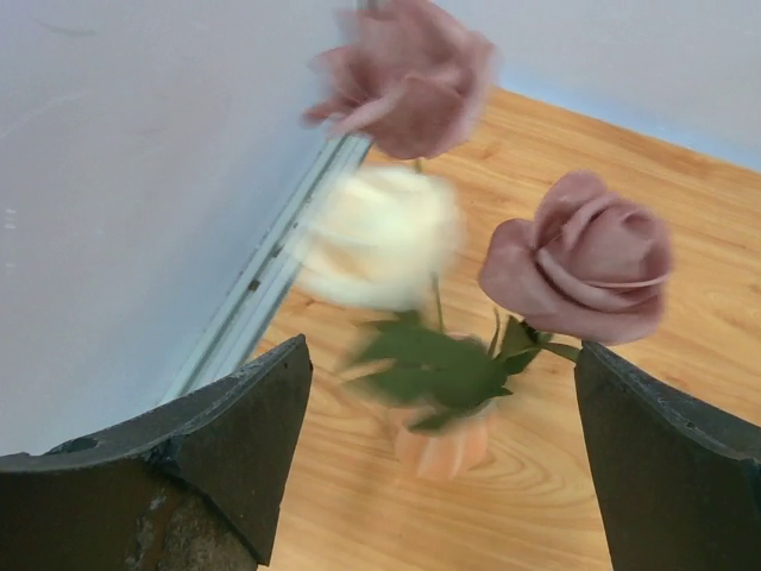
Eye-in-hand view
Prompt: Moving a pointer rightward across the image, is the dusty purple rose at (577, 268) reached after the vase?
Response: yes

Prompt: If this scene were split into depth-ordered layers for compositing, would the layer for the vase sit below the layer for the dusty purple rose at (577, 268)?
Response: yes

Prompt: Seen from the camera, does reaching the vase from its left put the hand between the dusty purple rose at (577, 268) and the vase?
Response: no

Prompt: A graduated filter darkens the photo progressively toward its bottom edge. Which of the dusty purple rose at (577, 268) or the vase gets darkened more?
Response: the vase

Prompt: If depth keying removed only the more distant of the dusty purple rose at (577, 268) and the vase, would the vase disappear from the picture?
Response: yes

